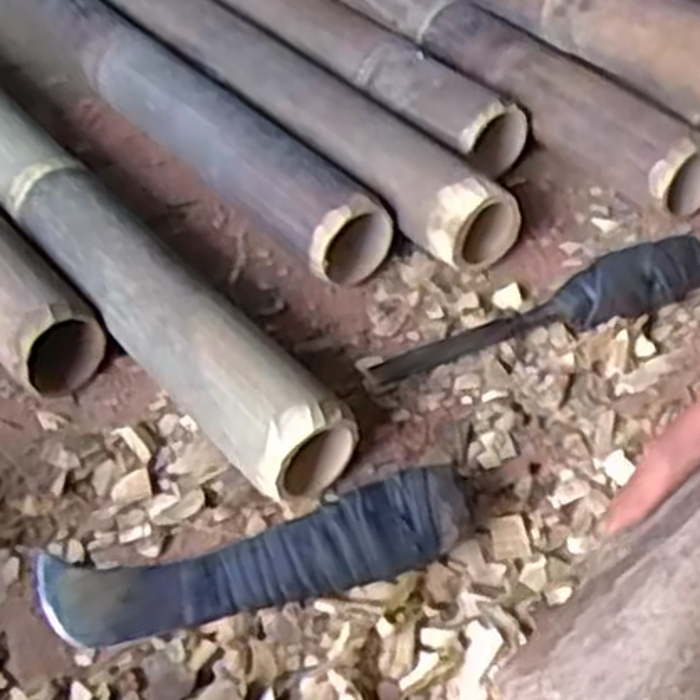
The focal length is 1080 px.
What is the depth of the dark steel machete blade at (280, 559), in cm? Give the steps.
Edge pixels: (40, 607), (472, 508)
Actual span ≈ 21.0 cm
Apparent span = √((472 − 40)² + (607 − 508)²) = 443 px
Distance from the camera = focal length × actual span ÷ apparent span = 1080 × 21.0 ÷ 443 = 51.2 cm
